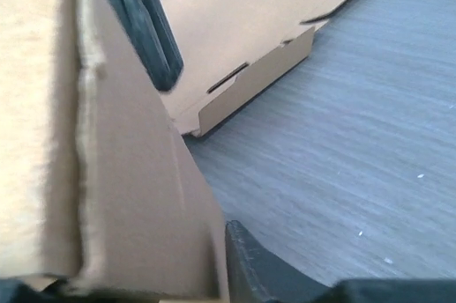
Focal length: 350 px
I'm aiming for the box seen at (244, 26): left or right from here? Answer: Right.
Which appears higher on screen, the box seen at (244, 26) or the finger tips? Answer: In the picture, the box seen at (244, 26) appears higher than the finger tips.
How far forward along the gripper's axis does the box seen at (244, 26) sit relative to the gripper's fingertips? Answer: That'd be 10.1in.
